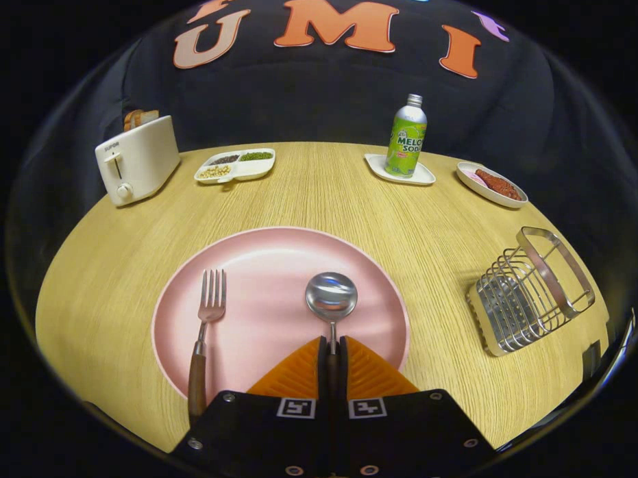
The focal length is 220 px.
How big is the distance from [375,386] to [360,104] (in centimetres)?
69.8

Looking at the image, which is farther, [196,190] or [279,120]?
[279,120]

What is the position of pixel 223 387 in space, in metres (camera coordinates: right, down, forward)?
(-0.072, 0.121, 0.117)

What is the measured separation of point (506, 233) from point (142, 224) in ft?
1.968

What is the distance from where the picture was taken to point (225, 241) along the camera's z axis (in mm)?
212

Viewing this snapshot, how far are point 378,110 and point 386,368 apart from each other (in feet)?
2.266

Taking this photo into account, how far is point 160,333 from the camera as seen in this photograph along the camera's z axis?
130mm

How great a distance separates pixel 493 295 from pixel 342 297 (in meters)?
0.156

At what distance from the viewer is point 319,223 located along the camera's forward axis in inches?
11.25

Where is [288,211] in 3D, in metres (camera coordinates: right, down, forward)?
(-0.042, -0.044, 0.305)

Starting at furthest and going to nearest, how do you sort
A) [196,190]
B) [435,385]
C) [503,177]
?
[503,177]
[196,190]
[435,385]

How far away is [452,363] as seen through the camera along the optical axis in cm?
13.8

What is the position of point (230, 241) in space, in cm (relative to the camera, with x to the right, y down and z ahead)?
(-8.9, 0.2, 21.5)

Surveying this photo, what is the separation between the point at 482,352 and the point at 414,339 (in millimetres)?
77

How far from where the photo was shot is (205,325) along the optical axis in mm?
156

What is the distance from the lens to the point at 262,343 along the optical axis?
6.09 inches

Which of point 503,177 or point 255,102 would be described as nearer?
point 503,177

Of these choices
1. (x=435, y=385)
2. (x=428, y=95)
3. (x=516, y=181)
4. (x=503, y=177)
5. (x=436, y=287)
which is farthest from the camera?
(x=516, y=181)

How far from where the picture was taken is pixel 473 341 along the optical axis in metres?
0.153

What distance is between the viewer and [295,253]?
23.0 cm

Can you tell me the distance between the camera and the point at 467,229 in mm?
290

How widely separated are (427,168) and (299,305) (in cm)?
48.1

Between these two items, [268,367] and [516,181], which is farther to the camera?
[516,181]
